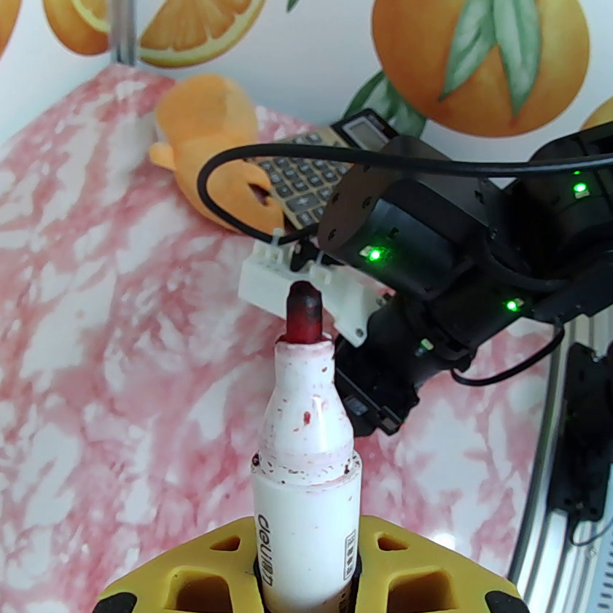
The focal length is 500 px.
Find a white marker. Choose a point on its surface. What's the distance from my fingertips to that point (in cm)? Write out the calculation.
Where the fingertips would meet: pixel (282, 521), depth ≈ 9.2 cm
White marker: pixel (306, 465), depth ≈ 5.9 cm
Forward = object depth − fingertip depth = 5.9 − 9.2 = -3.3 cm
Right of the fingertips ≈ 0.5 cm
Down from the fingertips ≈ -2.4 cm
Straight-line distance = √(forward² + right² + down²) = √((-3.3)² + 0.5² + (-2.4)²) = 4.1 cm
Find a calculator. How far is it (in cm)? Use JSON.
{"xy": [302, 182], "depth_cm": 52.8}
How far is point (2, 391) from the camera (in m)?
0.350
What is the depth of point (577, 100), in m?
0.494
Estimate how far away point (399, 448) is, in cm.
39.2
